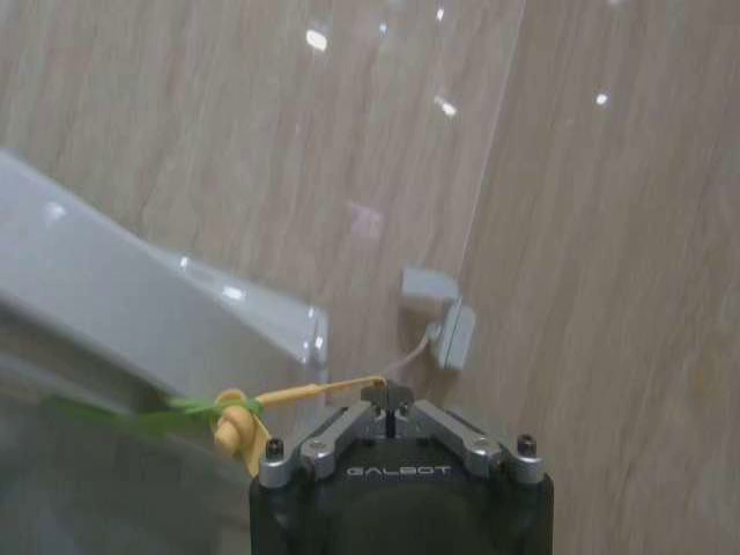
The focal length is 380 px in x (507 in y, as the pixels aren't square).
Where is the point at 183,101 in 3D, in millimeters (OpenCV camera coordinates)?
(-371, -271, 725)

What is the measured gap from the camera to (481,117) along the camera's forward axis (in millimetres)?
781

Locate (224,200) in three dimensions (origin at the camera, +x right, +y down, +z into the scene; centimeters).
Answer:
(-29.7, -12.9, 74.7)

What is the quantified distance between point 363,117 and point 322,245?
21.2 cm

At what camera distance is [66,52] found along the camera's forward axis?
2.281 feet

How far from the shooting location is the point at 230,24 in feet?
2.380

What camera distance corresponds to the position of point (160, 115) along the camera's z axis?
72.2 centimetres

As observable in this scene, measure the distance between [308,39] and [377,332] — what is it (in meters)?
0.463

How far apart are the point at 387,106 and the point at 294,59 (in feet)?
0.648

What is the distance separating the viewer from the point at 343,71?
0.750 meters

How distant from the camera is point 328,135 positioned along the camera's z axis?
0.755 m

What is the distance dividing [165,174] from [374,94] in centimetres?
42.7

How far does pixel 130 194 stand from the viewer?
0.727 m

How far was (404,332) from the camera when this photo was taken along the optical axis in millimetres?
802

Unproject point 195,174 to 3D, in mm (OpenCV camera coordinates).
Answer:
(-351, -167, 738)

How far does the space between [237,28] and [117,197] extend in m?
0.340

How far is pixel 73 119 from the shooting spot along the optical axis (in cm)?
70.4

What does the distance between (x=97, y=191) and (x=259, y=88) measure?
346mm
